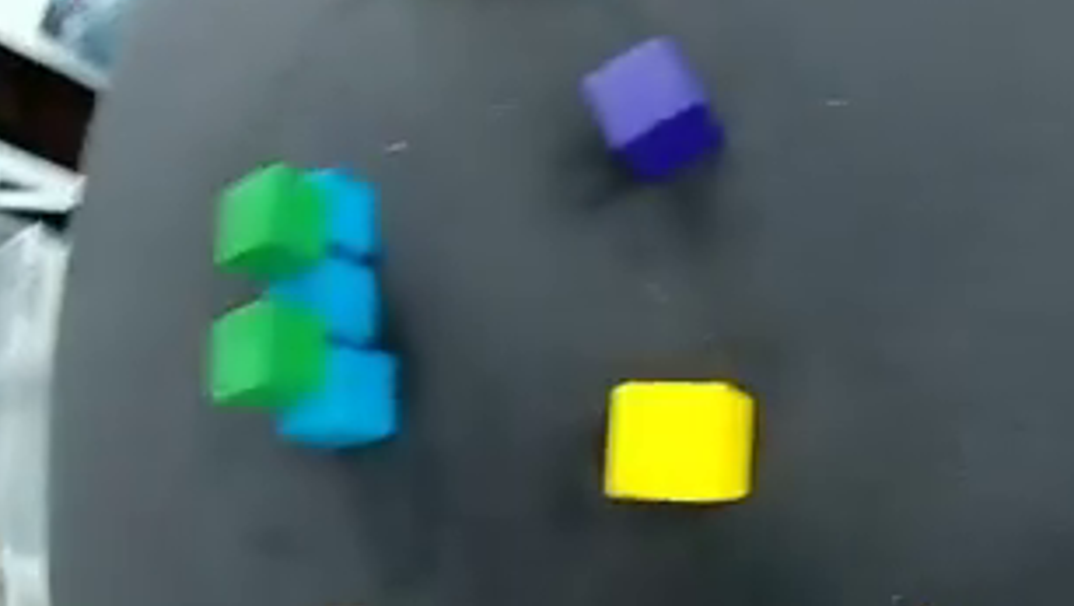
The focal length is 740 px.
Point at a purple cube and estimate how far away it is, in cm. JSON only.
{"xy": [648, 99], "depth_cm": 21.4}
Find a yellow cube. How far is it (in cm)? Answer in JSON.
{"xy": [680, 439], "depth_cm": 18.9}
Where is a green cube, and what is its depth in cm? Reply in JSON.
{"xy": [267, 345], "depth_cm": 21.9}
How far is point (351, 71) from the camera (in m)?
0.317
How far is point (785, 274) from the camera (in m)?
0.220
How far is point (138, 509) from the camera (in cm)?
32.1
